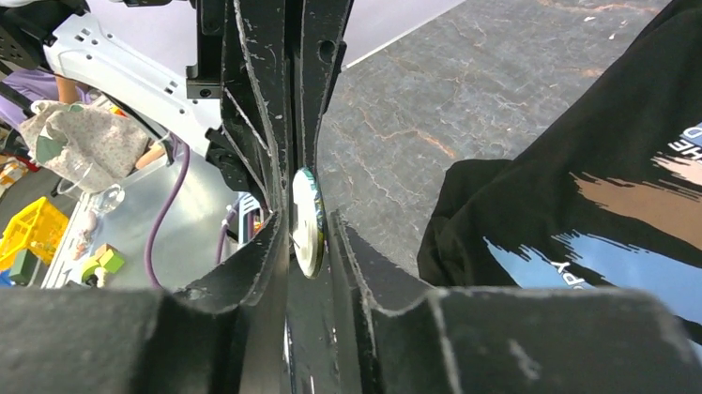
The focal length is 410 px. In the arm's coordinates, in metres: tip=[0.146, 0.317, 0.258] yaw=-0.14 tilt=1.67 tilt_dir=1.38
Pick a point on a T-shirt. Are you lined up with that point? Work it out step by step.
T-shirt: at (585, 216)
Spot straight below the gripper: (313, 220)
Gap right in the image ~ 0.126 m
Gap up in the image ~ 0.109 m
Image right, in the arm's axes = (cos(yaw), sin(yaw)) = (cos(-0.14), sin(-0.14)) = (0.990, -0.140)
Image up, in the arm's axes = (-sin(yaw), cos(yaw)) = (0.140, 0.990)
Move = gap right * image right + gap up * image up = 0.126 * (0.990, -0.140) + 0.109 * (0.140, 0.990) = (0.140, 0.090) m
Goal = tip + move = (0.146, 0.317) + (0.140, 0.090) = (0.286, 0.407) m
Distance to move = sqrt(0.140**2 + 0.090**2) = 0.166 m
Lined up (within 0.02 m)? 0.166 >= 0.02, so no
